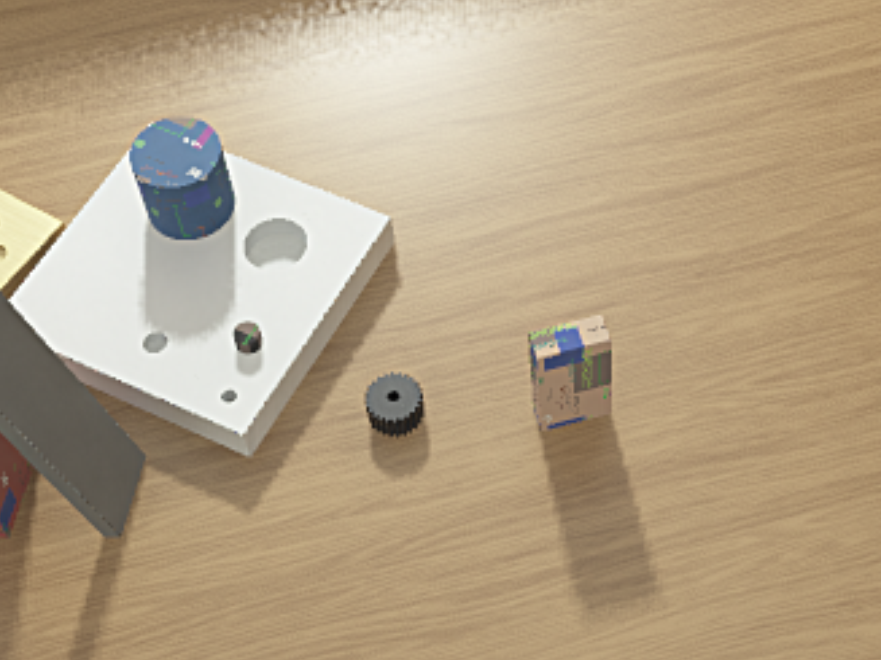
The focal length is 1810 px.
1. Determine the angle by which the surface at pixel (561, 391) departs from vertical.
Around 0 degrees.
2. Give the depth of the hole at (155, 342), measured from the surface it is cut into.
Around 7 millimeters.
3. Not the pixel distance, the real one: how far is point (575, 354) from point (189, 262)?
Around 244 millimeters.
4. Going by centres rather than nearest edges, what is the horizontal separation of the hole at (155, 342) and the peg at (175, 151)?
Around 96 millimeters.
